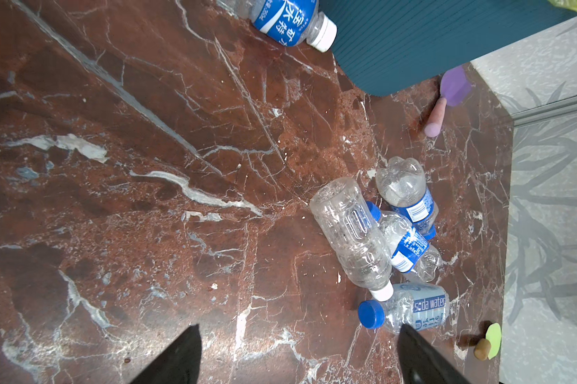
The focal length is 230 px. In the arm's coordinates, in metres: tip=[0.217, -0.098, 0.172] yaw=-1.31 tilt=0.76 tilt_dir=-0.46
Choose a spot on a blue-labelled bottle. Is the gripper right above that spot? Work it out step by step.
Blue-labelled bottle: pixel (416, 306)
Spot straight below the gripper: (208, 273)
Offset right in the image: about 0.261 m
Offset up in the image: about -0.060 m
Image right, in the arm's axes = (cos(yaw), sin(yaw)) = (cos(-1.31), sin(-1.31)) = (0.258, -0.966)
Image up, in the arm's axes = (-sin(yaw), cos(yaw)) = (0.966, 0.258)
Move = offset right * image right + offset up * image up = 0.261 * (0.258, -0.966) + (-0.060) * (0.966, 0.258) = (0.009, -0.268) m
Target = tip + move = (0.217, -0.098) + (0.009, -0.268) = (0.226, -0.366) m
Length of the move = sqrt(0.009^2 + (-0.268)^2) = 0.268 m
Lined up (within 0.02 m)? 0.268 >= 0.02, so no
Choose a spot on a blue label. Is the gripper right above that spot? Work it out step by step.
Blue label: pixel (412, 247)
Spot straight below the gripper: (208, 273)
Offset right in the image: about 0.270 m
Offset up in the image: about 0.014 m
Image right, in the arm's axes = (cos(yaw), sin(yaw)) = (cos(-1.31), sin(-1.31)) = (0.258, -0.966)
Image up, in the arm's axes = (-sin(yaw), cos(yaw)) = (0.966, 0.258)
Move = offset right * image right + offset up * image up = 0.270 * (0.258, -0.966) + 0.014 * (0.966, 0.258) = (0.083, -0.257) m
Target = tip + move = (0.217, -0.098) + (0.083, -0.257) = (0.300, -0.355) m
Length of the move = sqrt(0.083^2 + (-0.257)^2) = 0.270 m
Lined up (within 0.02 m)? 0.270 >= 0.02, so no
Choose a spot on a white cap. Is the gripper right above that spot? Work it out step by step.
White cap: pixel (324, 39)
Spot straight below the gripper: (208, 273)
Offset right in the image: about 0.112 m
Offset up in the image: about 0.245 m
Image right, in the arm's axes = (cos(yaw), sin(yaw)) = (cos(-1.31), sin(-1.31)) = (0.258, -0.966)
Image up, in the arm's axes = (-sin(yaw), cos(yaw)) = (0.966, 0.258)
Move = offset right * image right + offset up * image up = 0.112 * (0.258, -0.966) + 0.245 * (0.966, 0.258) = (0.266, -0.045) m
Target = tip + move = (0.217, -0.098) + (0.266, -0.045) = (0.483, -0.143) m
Length of the move = sqrt(0.266^2 + (-0.045)^2) = 0.270 m
Lined up (within 0.02 m)? 0.270 >= 0.02, so no
